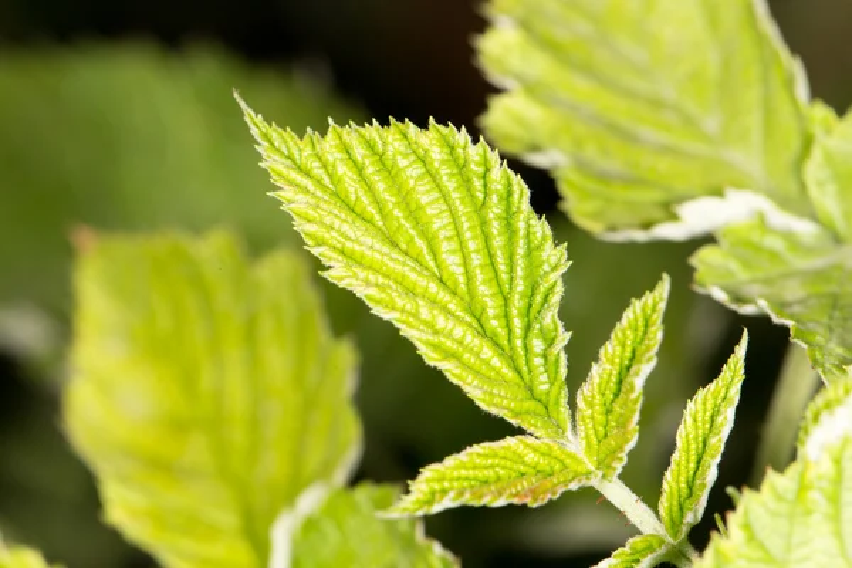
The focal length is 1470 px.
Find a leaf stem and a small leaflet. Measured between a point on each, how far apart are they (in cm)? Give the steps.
Leaf stem: pixel (785, 412), depth ≈ 17.5 cm
Small leaflet: pixel (436, 254), depth ≈ 13.5 cm
Offset in the image plane ≈ 4.6 cm
Depth offset = 17.5 − 13.5 = 4.0 cm
Total distance = √(offset in the image plane² + depth offset²) = √(4.6² + 4.0²) = 6.1 cm
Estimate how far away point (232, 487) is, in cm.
19.5
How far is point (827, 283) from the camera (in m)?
0.157
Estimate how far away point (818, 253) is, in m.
0.160
